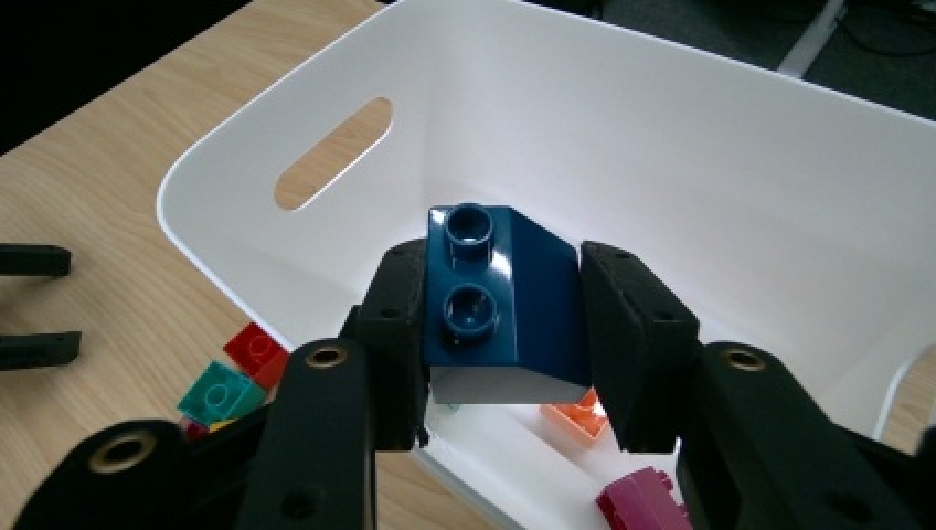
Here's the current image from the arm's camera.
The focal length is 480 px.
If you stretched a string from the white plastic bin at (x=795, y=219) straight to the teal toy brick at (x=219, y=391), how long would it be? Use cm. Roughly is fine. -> 30
